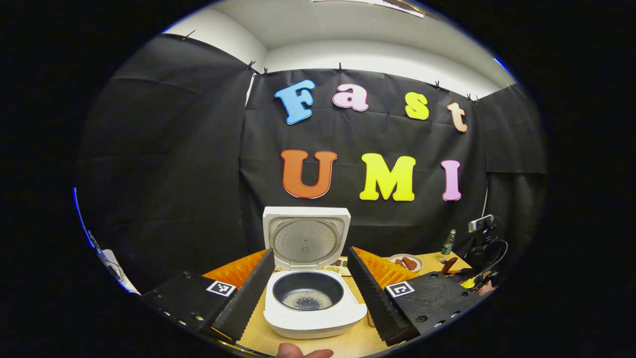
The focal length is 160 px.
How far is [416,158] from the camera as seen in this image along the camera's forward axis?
0.791 metres

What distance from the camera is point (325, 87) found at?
836mm

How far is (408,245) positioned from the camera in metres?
0.789

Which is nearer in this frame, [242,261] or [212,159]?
[242,261]

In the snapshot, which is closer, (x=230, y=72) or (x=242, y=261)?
(x=242, y=261)

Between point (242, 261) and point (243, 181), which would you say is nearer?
point (242, 261)

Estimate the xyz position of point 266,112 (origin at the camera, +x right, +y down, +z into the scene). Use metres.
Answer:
(-0.319, -0.487, 0.869)

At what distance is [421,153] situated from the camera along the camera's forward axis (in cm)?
78.1

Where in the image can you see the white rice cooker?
(315,318)

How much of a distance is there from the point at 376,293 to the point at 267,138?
94.3cm

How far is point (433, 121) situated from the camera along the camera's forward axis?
29.24 inches

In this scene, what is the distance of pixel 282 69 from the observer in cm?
85.4

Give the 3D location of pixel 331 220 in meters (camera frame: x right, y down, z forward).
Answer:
(0.038, 0.116, 0.401)

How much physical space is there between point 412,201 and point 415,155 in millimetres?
300

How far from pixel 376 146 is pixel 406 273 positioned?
84.5cm

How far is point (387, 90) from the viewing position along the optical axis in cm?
77.5

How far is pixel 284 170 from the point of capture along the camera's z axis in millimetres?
880

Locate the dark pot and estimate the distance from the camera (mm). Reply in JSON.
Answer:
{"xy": [306, 298], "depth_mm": 374}

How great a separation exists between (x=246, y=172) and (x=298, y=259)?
2.118ft
